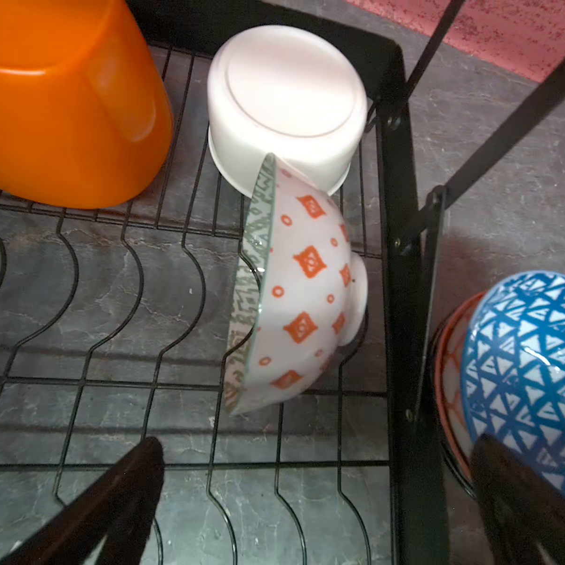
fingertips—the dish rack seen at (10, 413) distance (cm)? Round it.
I'd put it at 19 centimetres.
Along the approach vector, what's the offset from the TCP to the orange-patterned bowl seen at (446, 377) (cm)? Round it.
Roughly 5 centimetres ahead of the tips.
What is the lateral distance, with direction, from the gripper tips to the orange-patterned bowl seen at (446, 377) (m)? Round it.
I'd say 0.07 metres to the right.
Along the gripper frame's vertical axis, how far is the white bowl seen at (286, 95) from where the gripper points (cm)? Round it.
Go 9 centimetres up.
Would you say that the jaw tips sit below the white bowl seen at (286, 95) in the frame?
Yes.
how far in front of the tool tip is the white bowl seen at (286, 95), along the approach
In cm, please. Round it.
Approx. 15 centimetres.
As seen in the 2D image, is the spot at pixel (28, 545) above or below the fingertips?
The spot at pixel (28, 545) appears below the fingertips in the 2D image.
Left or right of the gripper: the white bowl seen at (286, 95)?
Left for the white bowl seen at (286, 95).
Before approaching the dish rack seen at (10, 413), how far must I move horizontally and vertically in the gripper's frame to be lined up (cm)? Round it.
The gripper should go 17 centimetres to the left and 5 centimetres down.
